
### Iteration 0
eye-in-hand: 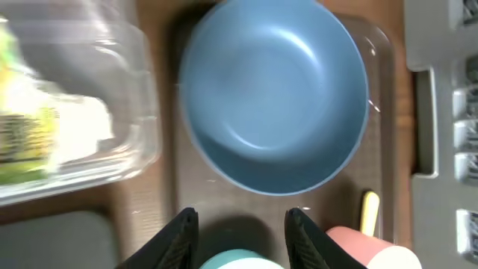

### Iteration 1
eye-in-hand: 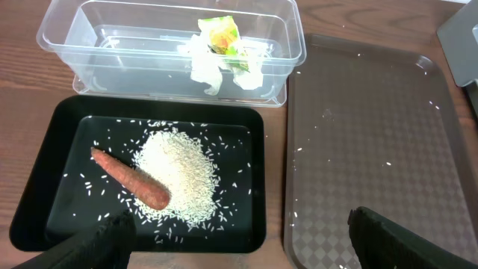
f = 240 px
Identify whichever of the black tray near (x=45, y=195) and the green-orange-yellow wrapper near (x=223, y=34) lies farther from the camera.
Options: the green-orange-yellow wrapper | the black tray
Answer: the green-orange-yellow wrapper
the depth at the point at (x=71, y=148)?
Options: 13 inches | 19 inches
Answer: 13 inches
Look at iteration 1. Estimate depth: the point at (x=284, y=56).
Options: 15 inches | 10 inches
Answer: 15 inches
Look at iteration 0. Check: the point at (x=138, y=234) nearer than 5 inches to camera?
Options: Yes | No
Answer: No
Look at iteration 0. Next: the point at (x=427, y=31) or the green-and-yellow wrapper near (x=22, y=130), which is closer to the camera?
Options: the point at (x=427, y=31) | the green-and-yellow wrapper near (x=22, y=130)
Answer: the green-and-yellow wrapper near (x=22, y=130)
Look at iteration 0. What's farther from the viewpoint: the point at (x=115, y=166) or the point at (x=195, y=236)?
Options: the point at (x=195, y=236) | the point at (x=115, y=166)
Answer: the point at (x=115, y=166)
